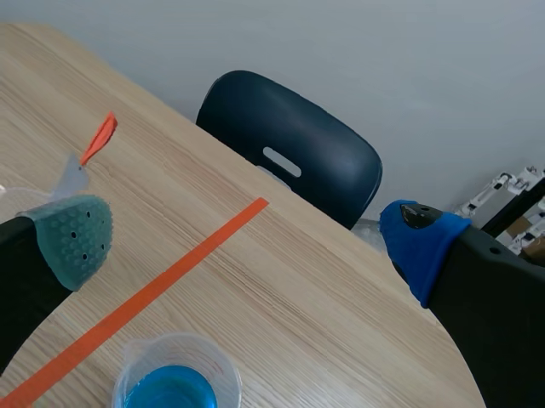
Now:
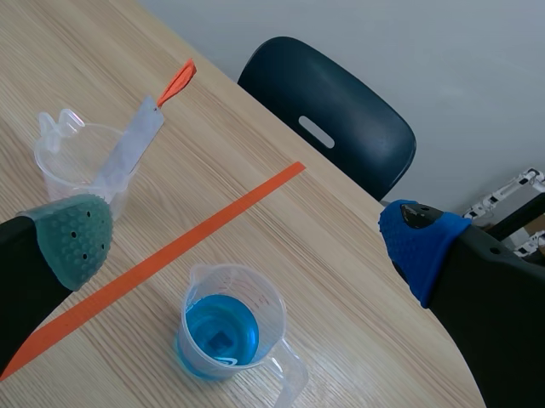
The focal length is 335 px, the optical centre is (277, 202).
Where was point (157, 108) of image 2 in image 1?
[81, 167]
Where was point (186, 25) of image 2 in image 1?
[143, 67]
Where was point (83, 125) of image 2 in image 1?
[4, 191]
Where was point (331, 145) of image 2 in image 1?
[298, 174]
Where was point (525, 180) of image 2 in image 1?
[499, 185]
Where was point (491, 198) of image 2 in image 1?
[470, 205]
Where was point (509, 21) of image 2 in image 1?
[460, 36]
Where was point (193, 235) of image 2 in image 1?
[144, 295]
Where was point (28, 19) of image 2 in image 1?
out of view
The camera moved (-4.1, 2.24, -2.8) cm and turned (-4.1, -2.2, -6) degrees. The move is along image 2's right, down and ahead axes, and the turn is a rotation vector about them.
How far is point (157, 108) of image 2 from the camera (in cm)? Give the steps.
In image 1: (81, 167)
Lens distortion: small
With the camera's turn undone = (81, 167) rotated by (4.1, 2.2, 6) degrees = (102, 124)
Shift in x = 102 - 157 = -55 px
Pixels from centre = 102 - 277 = -175 px
Depth = (focal length · move right - pixels from centre · move ahead) / shift = (335 · (-4.1) - (-175) · (-2.8)) / (-55) = (-1373.5 - 490) / (-55) = -1863.5 / (-55) = 33.9 cm
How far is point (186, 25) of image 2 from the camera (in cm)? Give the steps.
In image 1: (143, 67)
Lens distortion: small
With the camera's turn undone = (143, 67) rotated by (4.1, 2.2, 6) degrees = (170, 27)
Shift in x = 170 - 186 = -16 px
Pixels from centre = 170 - 277 = -107 px
Depth = (focal length · move right - pixels from centre · move ahead) / shift = (335 · (-4.1) - (-107) · (-2.8)) / (-16) = (-1373.5 - 299.6) / (-16) = -1673.1 / (-16) = 104.6 cm
